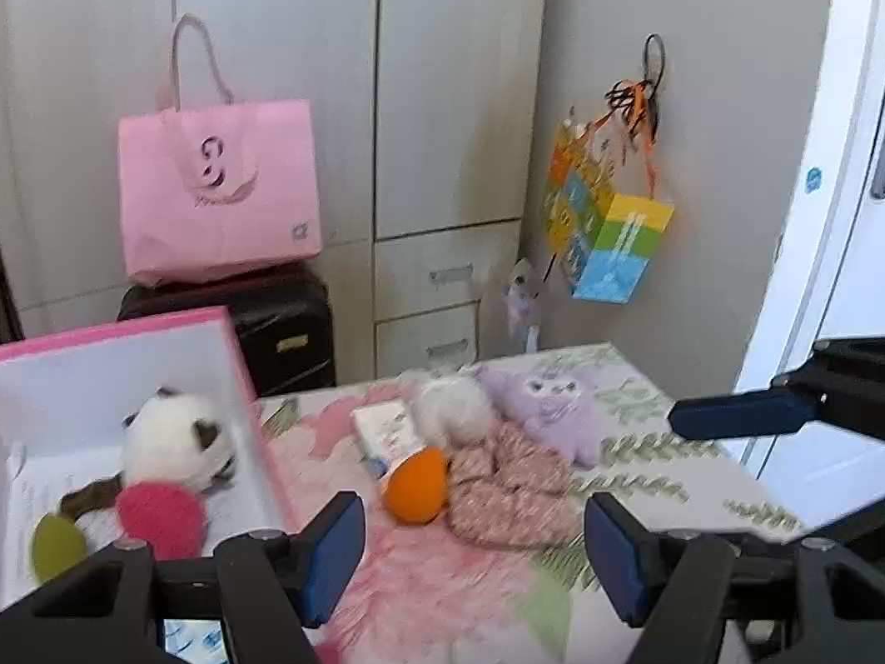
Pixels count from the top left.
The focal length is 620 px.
Someone told to hand over the left one of the orange soft ball and the purple plush, as seen in this photo, gives the orange soft ball. Was that wrong?
Answer: no
If you subtract the horizontal image position of the purple plush from that of the orange soft ball, measured from the left edge, is the result positive?
Answer: no
Trimming one side off the image so that the pink tote bag at pixel 218,190 is cut out, which side goes, the right or left?
Answer: left
